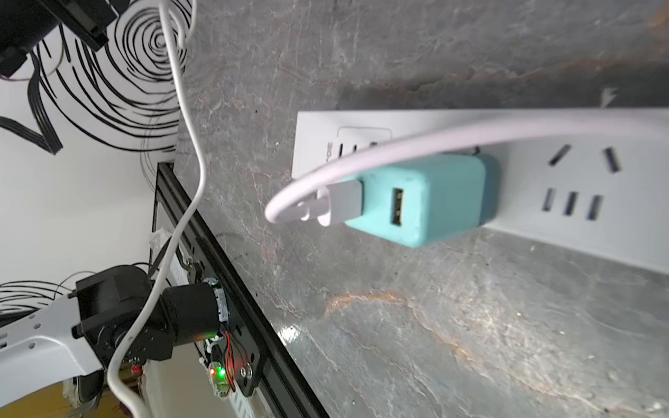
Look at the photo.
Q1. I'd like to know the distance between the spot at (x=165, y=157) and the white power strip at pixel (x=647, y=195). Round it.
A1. Roughly 25 in

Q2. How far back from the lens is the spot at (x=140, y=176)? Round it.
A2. Roughly 24 in

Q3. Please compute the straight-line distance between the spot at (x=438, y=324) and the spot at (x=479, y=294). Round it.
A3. Roughly 1 in

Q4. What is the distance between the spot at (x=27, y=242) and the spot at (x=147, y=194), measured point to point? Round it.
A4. Roughly 9 in

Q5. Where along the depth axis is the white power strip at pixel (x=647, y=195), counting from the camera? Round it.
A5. Roughly 5 in

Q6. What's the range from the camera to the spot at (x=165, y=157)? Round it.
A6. Roughly 24 in

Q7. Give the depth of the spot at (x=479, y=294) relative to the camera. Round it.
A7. Roughly 8 in

